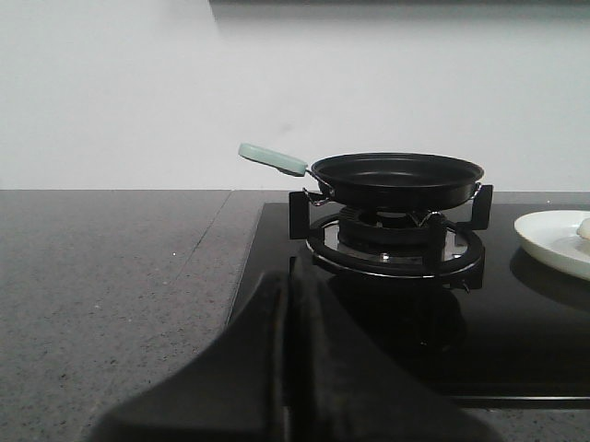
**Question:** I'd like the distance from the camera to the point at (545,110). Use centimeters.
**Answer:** about 70.8 cm

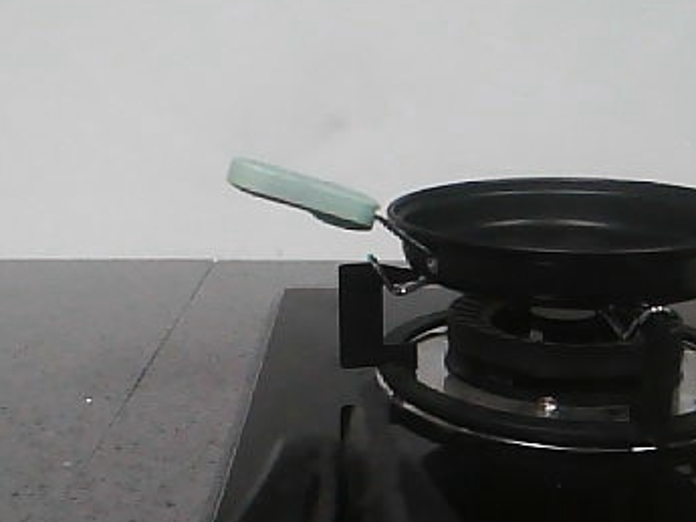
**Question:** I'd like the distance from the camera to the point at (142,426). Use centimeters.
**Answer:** about 44.0 cm

